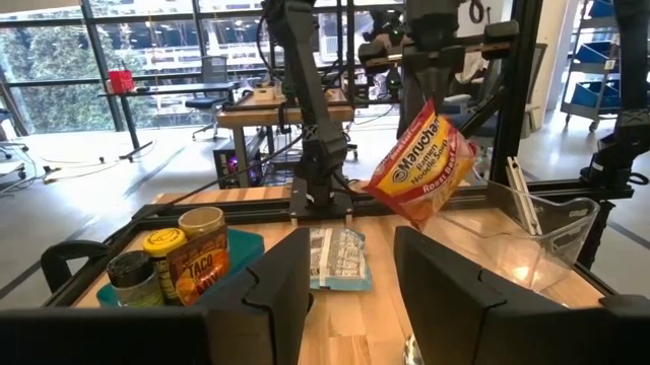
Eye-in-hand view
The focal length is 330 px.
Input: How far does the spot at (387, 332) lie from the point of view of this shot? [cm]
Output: Maybe 39.2 cm.
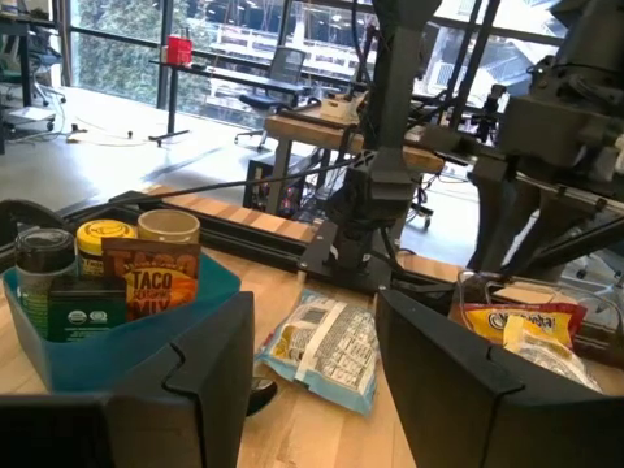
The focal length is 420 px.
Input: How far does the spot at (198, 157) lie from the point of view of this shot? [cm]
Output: Maybe 407.5 cm.
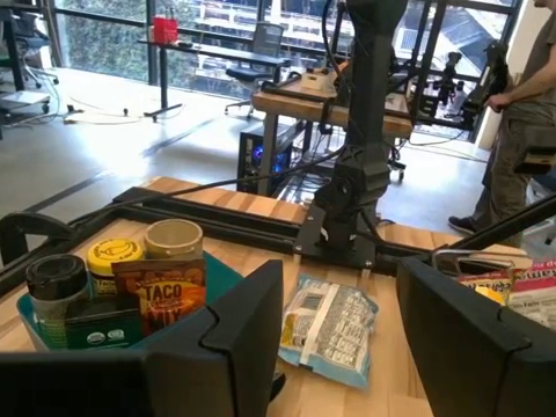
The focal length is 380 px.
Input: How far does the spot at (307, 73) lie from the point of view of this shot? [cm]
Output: Maybe 242.3 cm.
